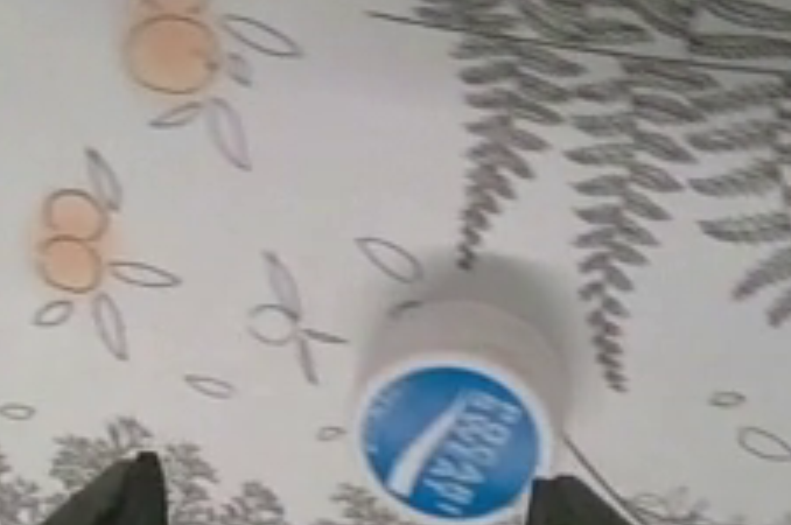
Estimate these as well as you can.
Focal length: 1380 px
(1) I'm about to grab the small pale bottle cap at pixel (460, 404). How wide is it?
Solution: 1.1 in
